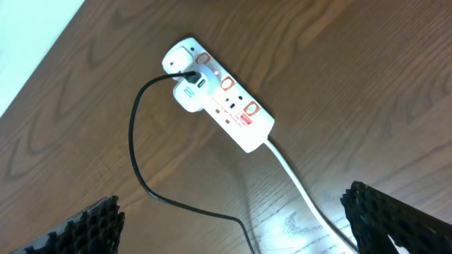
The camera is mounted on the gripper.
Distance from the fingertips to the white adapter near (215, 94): 0.270 m.
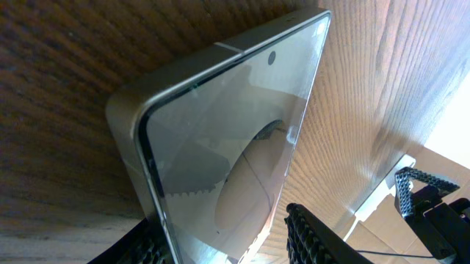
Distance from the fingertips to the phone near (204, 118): 0.050 m.
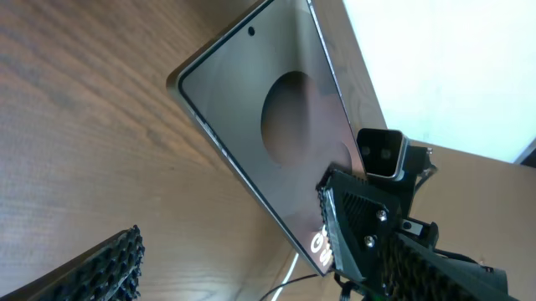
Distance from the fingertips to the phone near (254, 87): 0.061 m.
